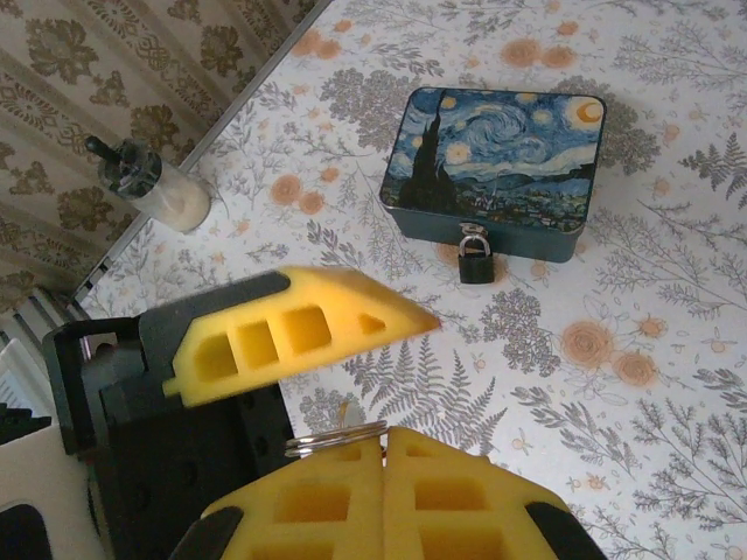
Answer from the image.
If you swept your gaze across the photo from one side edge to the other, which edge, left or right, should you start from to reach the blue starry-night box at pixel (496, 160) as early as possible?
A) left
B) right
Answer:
B
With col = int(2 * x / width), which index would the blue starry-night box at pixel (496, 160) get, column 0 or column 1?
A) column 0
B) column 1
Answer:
B
